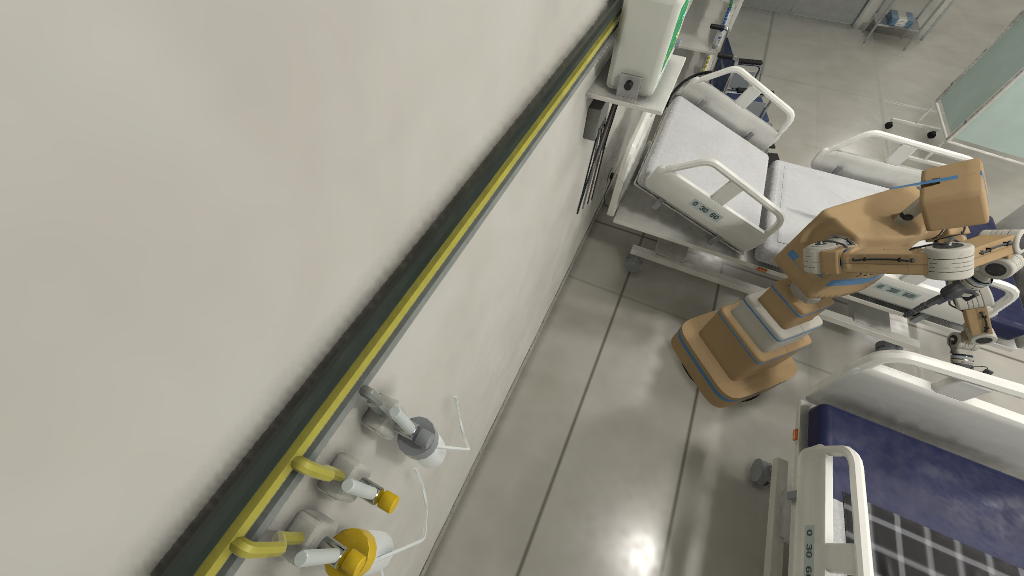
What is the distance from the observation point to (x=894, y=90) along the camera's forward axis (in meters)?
4.090

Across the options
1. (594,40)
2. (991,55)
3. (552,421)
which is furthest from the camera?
(991,55)

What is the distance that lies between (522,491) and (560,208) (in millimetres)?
1429

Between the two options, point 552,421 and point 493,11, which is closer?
point 493,11

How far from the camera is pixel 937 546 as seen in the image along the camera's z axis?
1270mm

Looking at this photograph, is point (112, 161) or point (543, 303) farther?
point (543, 303)

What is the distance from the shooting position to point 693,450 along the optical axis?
203.4 centimetres

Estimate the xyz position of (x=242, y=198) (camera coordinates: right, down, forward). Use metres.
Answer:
(-0.228, -0.076, 0.316)

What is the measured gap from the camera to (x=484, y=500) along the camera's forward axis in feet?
6.225

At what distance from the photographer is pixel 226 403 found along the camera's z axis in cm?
37.7

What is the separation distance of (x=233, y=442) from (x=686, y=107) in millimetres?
2739

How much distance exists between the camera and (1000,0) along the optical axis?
215.88 inches

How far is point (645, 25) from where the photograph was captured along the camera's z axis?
1081 millimetres

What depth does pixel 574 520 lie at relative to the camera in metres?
1.851

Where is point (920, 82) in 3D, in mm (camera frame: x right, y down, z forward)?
(4570, -2299, 4186)

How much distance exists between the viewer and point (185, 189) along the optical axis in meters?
0.275

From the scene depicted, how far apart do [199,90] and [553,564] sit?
2110 mm

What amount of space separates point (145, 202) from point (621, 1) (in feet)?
4.251

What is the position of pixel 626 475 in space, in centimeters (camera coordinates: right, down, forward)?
(60.1, 98.4, 196.4)

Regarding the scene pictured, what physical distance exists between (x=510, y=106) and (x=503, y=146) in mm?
96

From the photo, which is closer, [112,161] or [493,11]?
[112,161]

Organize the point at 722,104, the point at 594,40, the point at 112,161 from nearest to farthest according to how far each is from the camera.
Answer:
the point at 112,161
the point at 594,40
the point at 722,104

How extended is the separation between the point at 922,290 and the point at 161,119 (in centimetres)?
263.5
